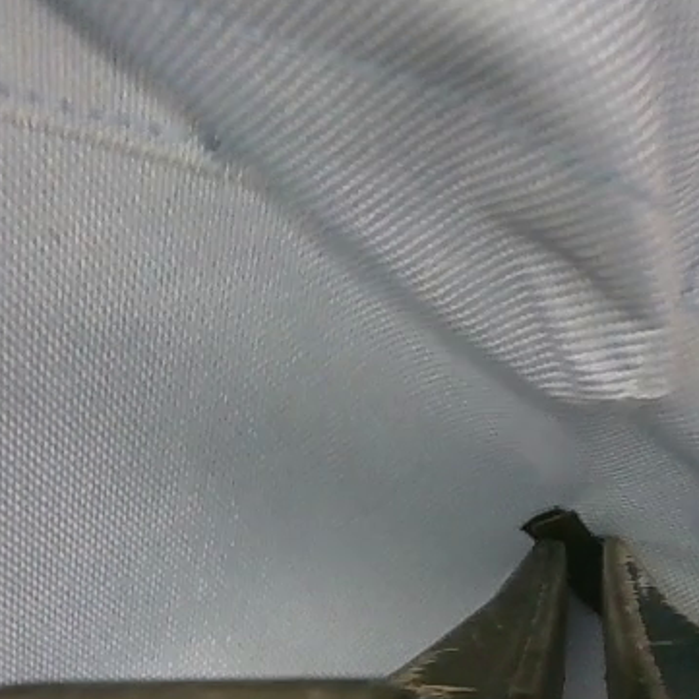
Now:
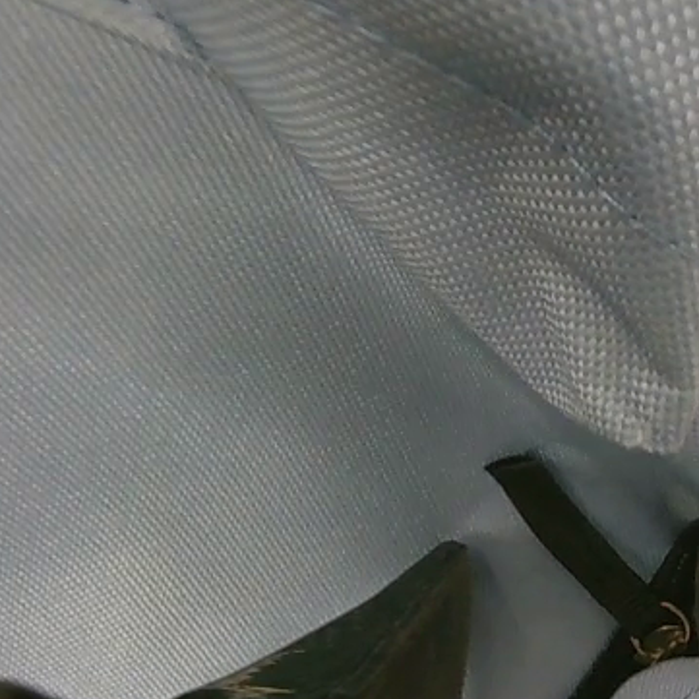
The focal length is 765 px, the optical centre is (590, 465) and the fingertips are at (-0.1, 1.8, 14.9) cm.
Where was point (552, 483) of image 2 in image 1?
[586, 532]
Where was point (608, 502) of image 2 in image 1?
[655, 540]
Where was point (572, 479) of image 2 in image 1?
[611, 524]
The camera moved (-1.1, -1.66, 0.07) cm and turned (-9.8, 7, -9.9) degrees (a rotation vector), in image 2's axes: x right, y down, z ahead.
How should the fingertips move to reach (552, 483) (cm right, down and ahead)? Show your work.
Match in image 1: (586, 532)
Lens distortion: small
Without the rotation = (586, 532) rotated by (9.8, -7, 9.9) degrees = (492, 391)
Disparity in y = 391 - 483 = -92 px
Pixels from centre = 391 - 465 = -74 px
Depth = (focal length · move down - pixels from centre · move ahead) / disparity = (765 · (-1.66) - (-74) · 0.07) / (-92) = (-1269.9 - (-5.18)) / (-92) = -1264.72 / (-92) = 13.7 cm
Right of the camera = (x - centre x) · depth / focal length = (552 - 590) · 13.7 / 765 = -0.7 cm
Down from the camera = (y - centre y) · depth / focal length = (483 - 465) · 13.7 / 765 = 0.3 cm
From the fingertips = (right, down, depth) - fingertips = (-0.7, 0.3, 13.7) - (-0.1, 1.8, 14.9) = (-0.6, -1.5, -1.2) cm
Is that point where the fingertips would close? no
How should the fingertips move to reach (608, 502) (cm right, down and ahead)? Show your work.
Match in image 1: (655, 540)
Lens distortion: small
Without the rotation = (655, 540) rotated by (9.8, -7, 9.9) degrees = (559, 411)
Disparity in y = 411 - 502 = -91 px
Pixels from centre = 411 - 465 = -54 px
Depth = (focal length · move down - pixels from centre · move ahead) / disparity = (765 · (-1.66) - (-54) · 0.07) / (-91) = (-1269.9 - (-3.78)) / (-91) = -1266.12 / (-91) = 13.9 cm
Right of the camera = (x - centre x) · depth / focal length = (608 - 590) · 13.9 / 765 = 0.3 cm
Down from the camera = (y - centre y) · depth / focal length = (502 - 465) · 13.9 / 765 = 0.7 cm
From the fingertips = (right, down, depth) - fingertips = (0.3, 0.7, 13.9) - (-0.1, 1.8, 14.9) = (0.4, -1.1, -1.0) cm
Is that point where the fingertips would close? maybe
